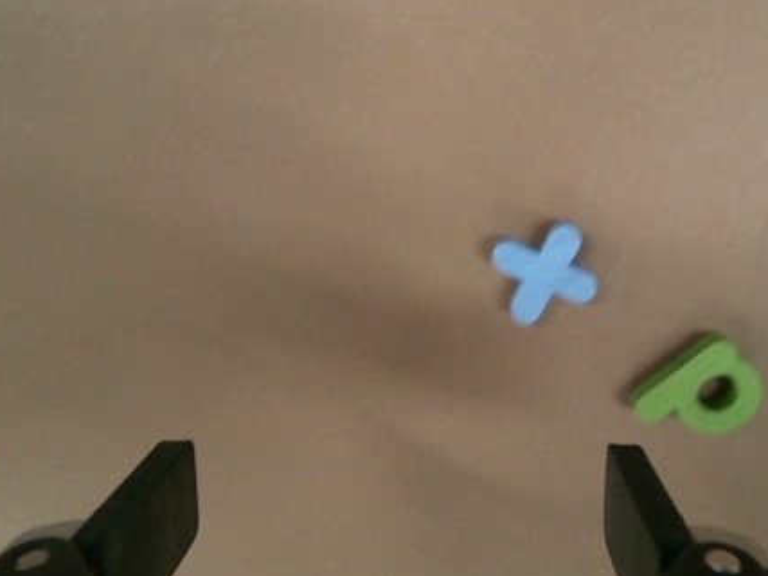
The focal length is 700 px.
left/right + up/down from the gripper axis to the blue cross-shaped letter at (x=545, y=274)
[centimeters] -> 3.8 to the right; 4.5 up
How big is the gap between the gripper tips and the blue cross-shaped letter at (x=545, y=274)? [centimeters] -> 6.6
